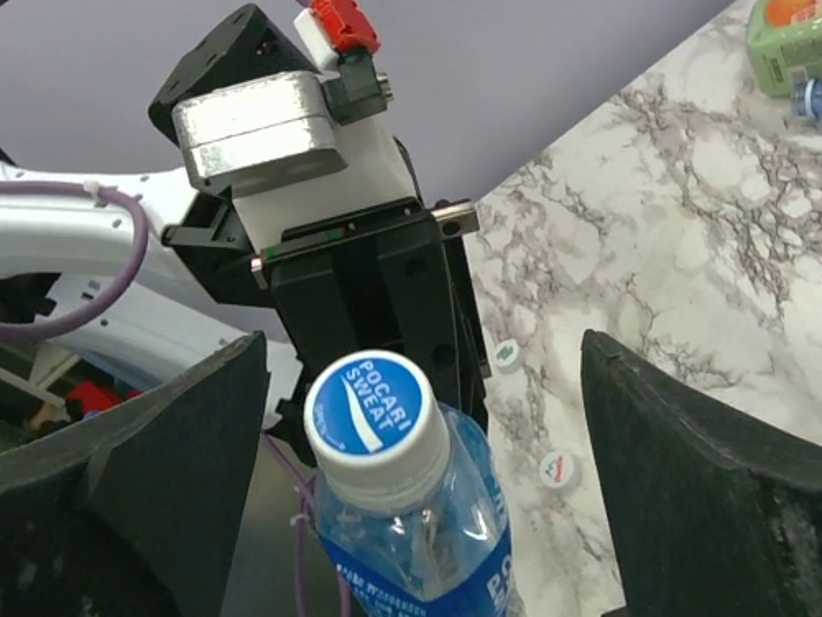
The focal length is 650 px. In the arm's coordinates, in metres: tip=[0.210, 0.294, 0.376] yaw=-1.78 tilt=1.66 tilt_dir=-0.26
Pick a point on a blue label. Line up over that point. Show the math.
Blue label: pixel (370, 398)
Spot straight below the gripper: (427, 352)
Offset right in the image: about -0.013 m
Offset up in the image: about -0.010 m
Image right, in the arm's axes = (cos(yaw), sin(yaw)) = (cos(-1.78), sin(-1.78)) = (-0.208, -0.978)
Image up, in the arm's axes = (-sin(yaw), cos(yaw)) = (0.978, -0.208)
Move = offset right * image right + offset up * image up = -0.013 * (-0.208, -0.978) + (-0.010) * (0.978, -0.208) = (-0.007, 0.015) m
Target = tip + move = (0.210, 0.294) + (-0.007, 0.015) = (0.203, 0.309) m
Distance to move = sqrt((-0.007)^2 + 0.015^2) = 0.017 m
Already lined up (within 0.02 m)? 0.017 < 0.02, so yes
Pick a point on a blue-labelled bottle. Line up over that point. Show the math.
Blue-labelled bottle: pixel (411, 514)
Spot straight below the gripper: (427, 352)
Offset right in the image: about -0.020 m
Offset up in the image: about -0.025 m
Image right, in the arm's axes = (cos(yaw), sin(yaw)) = (cos(-1.78), sin(-1.78)) = (-0.208, -0.978)
Image up, in the arm's axes = (-sin(yaw), cos(yaw)) = (0.978, -0.208)
Move = offset right * image right + offset up * image up = -0.020 * (-0.208, -0.978) + (-0.025) * (0.978, -0.208) = (-0.020, 0.025) m
Target = tip + move = (0.210, 0.294) + (-0.020, 0.025) = (0.190, 0.319) m
Distance to move = sqrt((-0.020)^2 + 0.025^2) = 0.032 m
Already lined up (within 0.02 m)? 0.032 >= 0.02, so no
